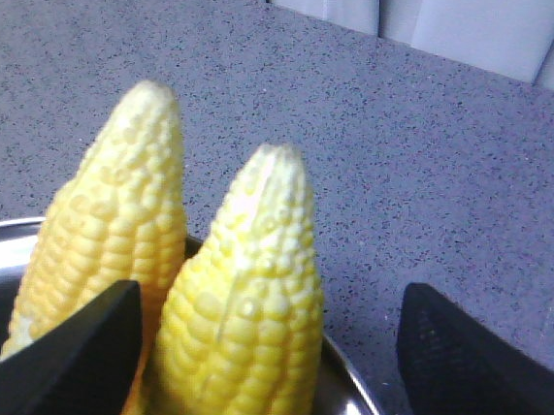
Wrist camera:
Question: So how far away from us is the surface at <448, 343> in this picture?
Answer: 3.7 in

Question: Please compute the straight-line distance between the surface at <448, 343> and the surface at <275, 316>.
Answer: 1.4 in

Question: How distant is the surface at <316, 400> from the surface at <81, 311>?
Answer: 3.4 in

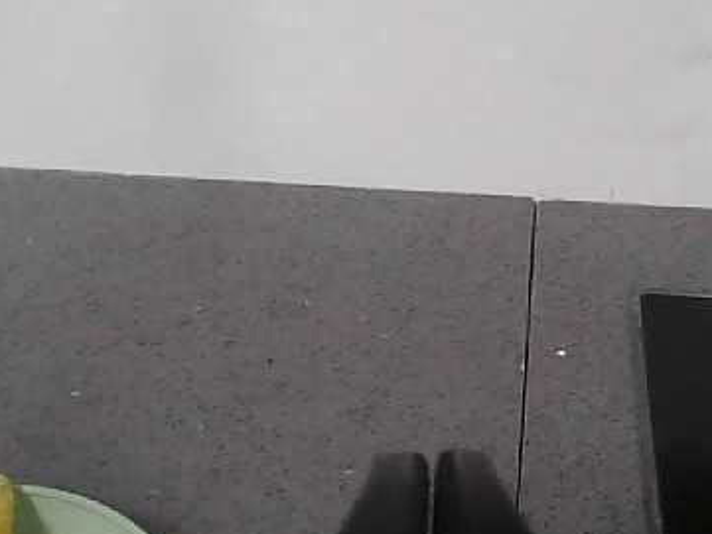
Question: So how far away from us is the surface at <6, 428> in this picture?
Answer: 18.9 in

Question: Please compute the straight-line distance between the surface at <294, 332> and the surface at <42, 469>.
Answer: 5.6 in

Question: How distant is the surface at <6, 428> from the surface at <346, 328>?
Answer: 6.8 in

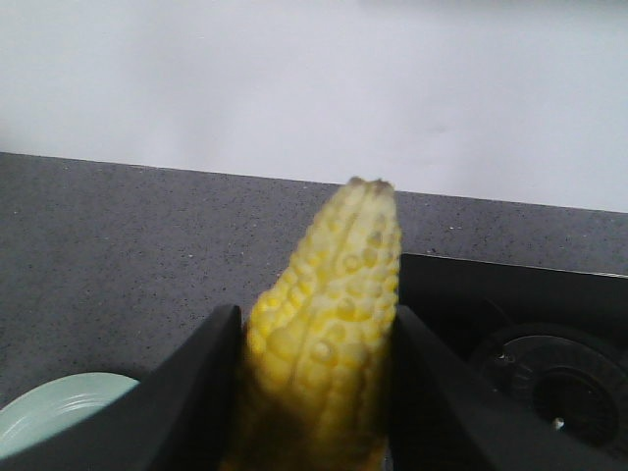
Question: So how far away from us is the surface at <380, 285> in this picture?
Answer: 4.1 in

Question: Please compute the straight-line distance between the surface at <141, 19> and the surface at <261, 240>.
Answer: 10.7 in

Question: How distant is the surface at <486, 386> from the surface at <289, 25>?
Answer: 18.5 in

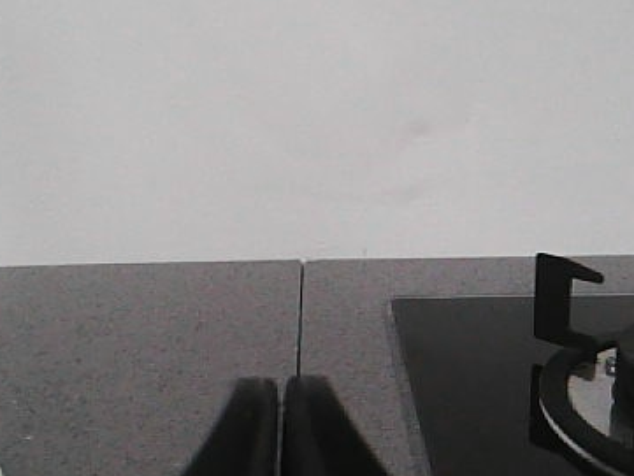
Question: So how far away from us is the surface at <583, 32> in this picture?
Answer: 25.2 in

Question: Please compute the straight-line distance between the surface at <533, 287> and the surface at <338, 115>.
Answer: 7.4 in

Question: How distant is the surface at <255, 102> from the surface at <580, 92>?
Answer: 9.5 in

